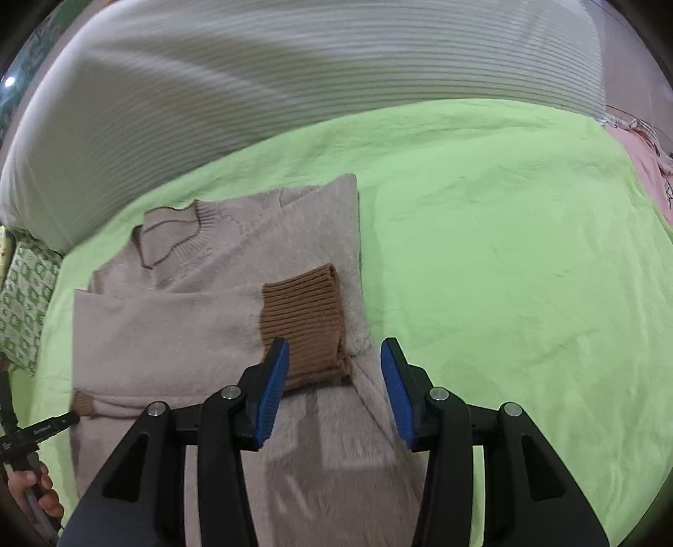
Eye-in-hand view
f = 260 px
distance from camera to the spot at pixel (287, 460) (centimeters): 14.3
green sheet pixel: (504, 253)
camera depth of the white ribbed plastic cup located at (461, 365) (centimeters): Not in the image.
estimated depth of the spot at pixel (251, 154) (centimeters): 29.6
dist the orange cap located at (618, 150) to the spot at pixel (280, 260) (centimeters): No orange cap in view.
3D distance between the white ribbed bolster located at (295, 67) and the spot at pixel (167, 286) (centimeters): 29.4
